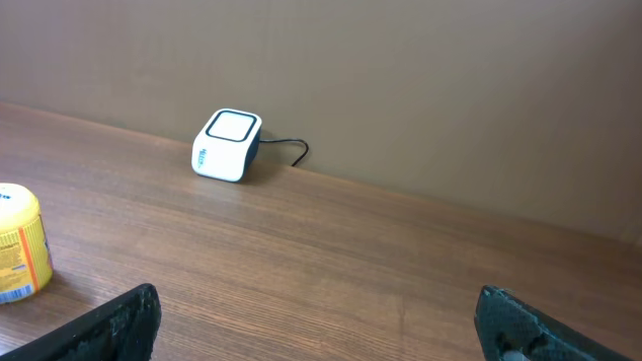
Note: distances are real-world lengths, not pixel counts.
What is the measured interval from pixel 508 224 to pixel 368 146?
0.954 ft

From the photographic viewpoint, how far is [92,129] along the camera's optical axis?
0.64 metres

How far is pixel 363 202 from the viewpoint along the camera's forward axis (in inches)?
22.37

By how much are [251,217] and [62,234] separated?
0.22 meters

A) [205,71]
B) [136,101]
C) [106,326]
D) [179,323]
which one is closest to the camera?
[106,326]

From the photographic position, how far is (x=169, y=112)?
0.66m

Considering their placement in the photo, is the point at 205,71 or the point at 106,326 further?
the point at 205,71

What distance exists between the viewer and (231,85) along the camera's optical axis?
623mm

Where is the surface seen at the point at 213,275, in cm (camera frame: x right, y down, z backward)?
(-11.6, 10.2, -35.3)

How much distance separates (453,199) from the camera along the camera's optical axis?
2.128 feet

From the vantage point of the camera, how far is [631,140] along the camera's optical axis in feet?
1.82

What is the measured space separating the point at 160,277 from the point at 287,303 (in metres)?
0.13

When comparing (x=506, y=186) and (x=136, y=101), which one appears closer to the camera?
(x=506, y=186)

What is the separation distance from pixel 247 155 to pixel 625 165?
654 mm

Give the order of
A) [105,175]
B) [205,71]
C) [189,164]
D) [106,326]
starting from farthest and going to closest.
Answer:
[205,71] → [189,164] → [105,175] → [106,326]

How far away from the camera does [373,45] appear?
21.92 inches

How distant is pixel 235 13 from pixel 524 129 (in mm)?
545

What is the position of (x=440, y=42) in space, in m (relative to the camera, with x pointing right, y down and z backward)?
(0.198, -0.228, -0.539)

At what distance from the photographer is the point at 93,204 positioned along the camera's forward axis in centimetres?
42.5

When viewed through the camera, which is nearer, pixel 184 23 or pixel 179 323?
pixel 179 323

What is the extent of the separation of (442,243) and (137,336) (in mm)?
475

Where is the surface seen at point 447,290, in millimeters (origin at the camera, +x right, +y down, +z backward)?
(154, 134, -401)

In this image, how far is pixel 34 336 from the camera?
0.26 meters
